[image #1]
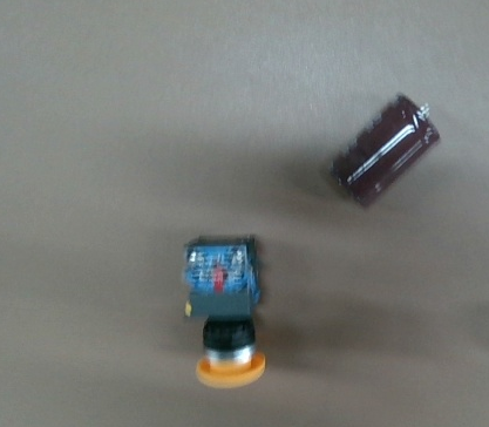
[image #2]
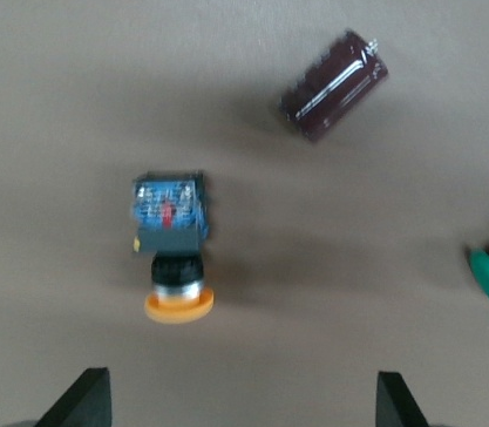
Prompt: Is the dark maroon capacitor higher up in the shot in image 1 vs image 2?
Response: No.

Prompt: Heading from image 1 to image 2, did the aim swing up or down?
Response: Down.

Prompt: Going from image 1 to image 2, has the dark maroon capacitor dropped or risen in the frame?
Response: Risen.

